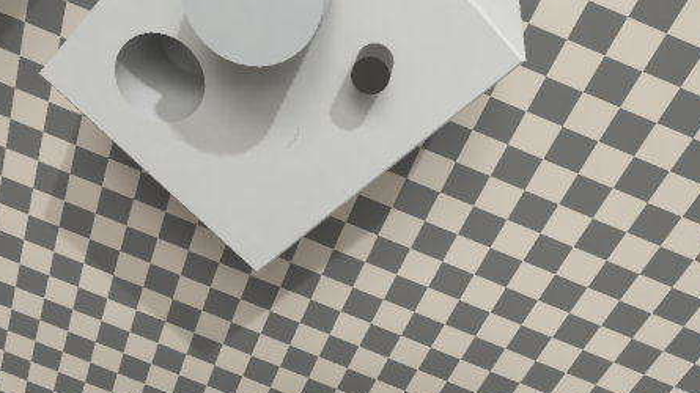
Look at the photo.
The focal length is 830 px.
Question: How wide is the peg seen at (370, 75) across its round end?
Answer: 0.6 cm

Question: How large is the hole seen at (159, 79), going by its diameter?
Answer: 1.6 cm

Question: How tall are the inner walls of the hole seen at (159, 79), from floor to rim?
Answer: 2.3 cm

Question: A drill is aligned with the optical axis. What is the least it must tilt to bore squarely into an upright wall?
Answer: 61 degrees

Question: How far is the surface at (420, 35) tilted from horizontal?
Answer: 0 degrees

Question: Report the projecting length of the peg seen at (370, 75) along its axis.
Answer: 0.6 cm

